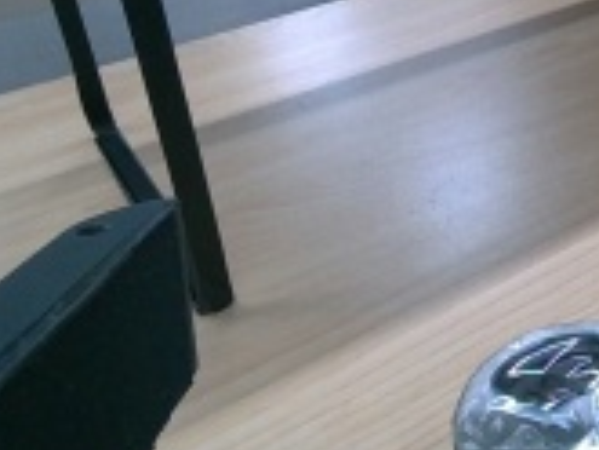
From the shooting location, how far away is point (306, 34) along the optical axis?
76.2 cm

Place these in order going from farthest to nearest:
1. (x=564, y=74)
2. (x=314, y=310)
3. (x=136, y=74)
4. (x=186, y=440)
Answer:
(x=136, y=74) → (x=564, y=74) → (x=314, y=310) → (x=186, y=440)

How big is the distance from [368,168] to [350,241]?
3.24 inches

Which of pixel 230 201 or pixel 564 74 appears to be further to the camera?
pixel 564 74

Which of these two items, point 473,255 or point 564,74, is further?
point 564,74

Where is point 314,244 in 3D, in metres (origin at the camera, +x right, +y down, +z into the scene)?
(0.010, 0.011, 0.476)

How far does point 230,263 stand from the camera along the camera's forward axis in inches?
18.63

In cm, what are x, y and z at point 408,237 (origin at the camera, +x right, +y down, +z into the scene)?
(6.5, 0.7, 46.7)

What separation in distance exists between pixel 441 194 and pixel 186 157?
181 millimetres

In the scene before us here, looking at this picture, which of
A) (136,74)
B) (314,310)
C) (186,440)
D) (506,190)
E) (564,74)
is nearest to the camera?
(186,440)

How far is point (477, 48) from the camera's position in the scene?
68.1 cm

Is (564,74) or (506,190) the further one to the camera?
(564,74)

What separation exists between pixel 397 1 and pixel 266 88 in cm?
22.3

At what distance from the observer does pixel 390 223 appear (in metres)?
0.48

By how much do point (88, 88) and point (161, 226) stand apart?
547mm

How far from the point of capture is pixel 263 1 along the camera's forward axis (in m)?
2.54

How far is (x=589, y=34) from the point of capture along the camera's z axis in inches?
26.48

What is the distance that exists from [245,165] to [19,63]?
1.71 m

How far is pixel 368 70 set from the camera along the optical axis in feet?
2.21

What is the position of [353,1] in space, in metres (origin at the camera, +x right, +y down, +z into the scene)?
(0.058, -0.235, 0.825)

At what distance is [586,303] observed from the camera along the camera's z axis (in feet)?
1.29

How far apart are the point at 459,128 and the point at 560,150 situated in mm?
80

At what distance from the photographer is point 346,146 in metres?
0.57
